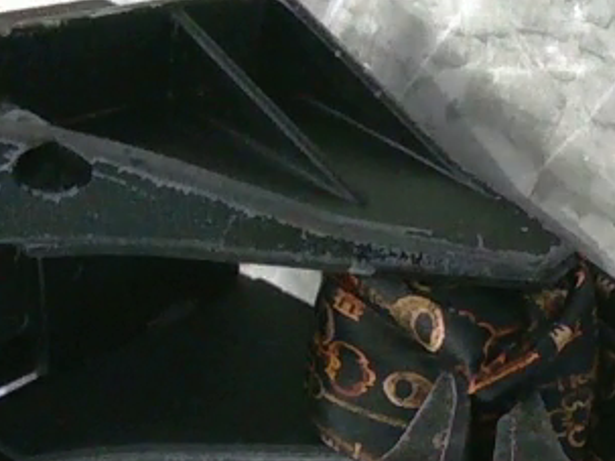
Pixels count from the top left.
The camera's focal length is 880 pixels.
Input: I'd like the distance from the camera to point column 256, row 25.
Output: ~0.177 m
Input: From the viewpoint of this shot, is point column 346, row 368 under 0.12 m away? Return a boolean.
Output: False
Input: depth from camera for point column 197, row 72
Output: ~0.166 m
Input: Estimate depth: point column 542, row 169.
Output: ~0.158 m
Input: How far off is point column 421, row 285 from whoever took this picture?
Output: ~0.142 m
